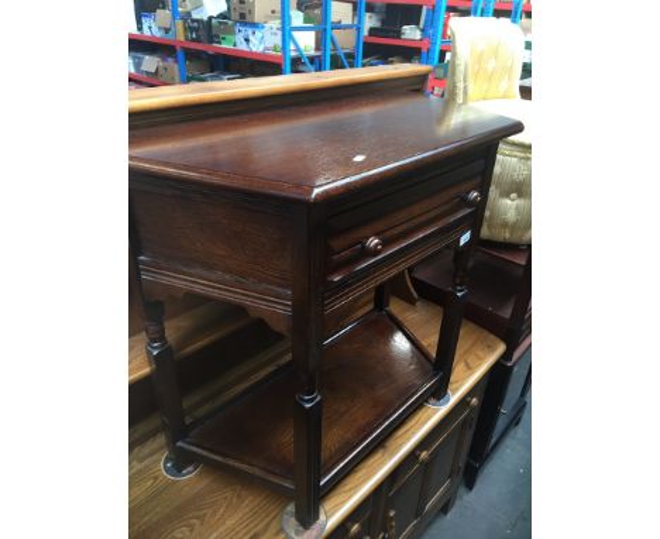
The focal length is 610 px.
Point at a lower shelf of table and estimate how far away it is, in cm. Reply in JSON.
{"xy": [349, 405], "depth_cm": 153.4}
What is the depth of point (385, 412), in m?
1.511
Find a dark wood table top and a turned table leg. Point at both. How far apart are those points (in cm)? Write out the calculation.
Dark wood table top: at (313, 144), depth ~ 111.0 cm
Turned table leg: at (165, 388), depth ~ 133.3 cm
Offset in the image plane ~ 58.7 cm
Depth offset = 133.3 - 111.0 = 22.3 cm
Straight-line distance = sqrt(offset in the image plane**2 + depth offset**2) = sqrt(58.7**2 + 22.3**2) = 62.8 cm
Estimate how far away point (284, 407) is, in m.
1.558
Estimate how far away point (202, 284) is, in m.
1.107
